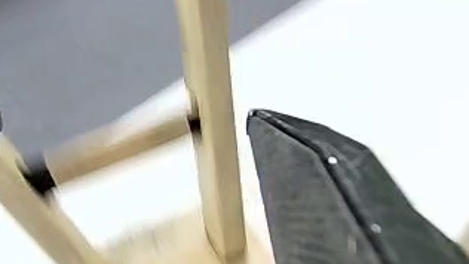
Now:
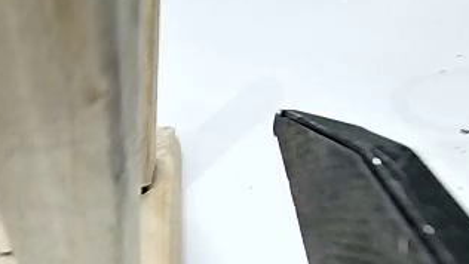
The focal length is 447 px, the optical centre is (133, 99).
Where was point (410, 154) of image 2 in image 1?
on the gripper
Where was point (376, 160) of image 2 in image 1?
on the gripper
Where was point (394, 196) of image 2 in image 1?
on the gripper
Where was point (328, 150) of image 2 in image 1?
on the gripper
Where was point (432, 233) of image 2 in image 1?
on the gripper
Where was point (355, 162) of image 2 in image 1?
on the gripper
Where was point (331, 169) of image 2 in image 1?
on the gripper
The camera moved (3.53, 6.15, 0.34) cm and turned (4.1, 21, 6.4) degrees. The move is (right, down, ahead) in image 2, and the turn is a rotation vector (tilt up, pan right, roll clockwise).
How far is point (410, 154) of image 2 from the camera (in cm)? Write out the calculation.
Same point in image 1: it moves with the camera, so can't triangulate
Estimated depth: about 6.8 cm
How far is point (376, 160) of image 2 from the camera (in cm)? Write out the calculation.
Same point in image 1: it moves with the camera, so can't triangulate
Estimated depth: about 6.6 cm
